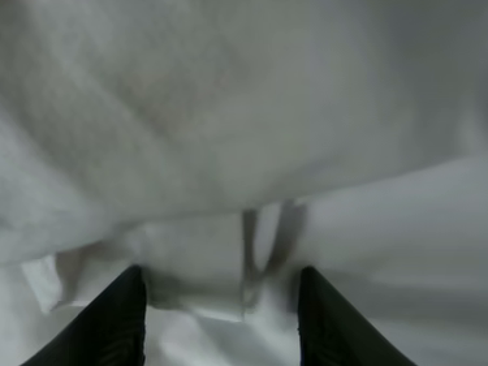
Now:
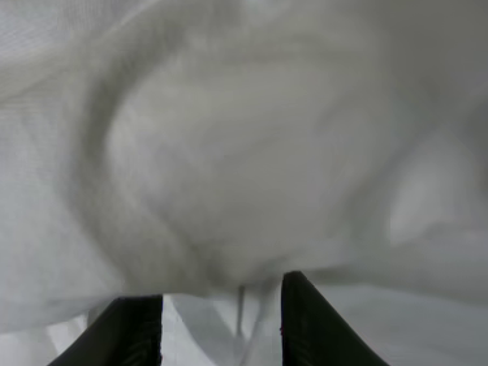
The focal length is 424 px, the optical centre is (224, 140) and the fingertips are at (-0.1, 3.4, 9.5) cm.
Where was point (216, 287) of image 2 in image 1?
[214, 208]
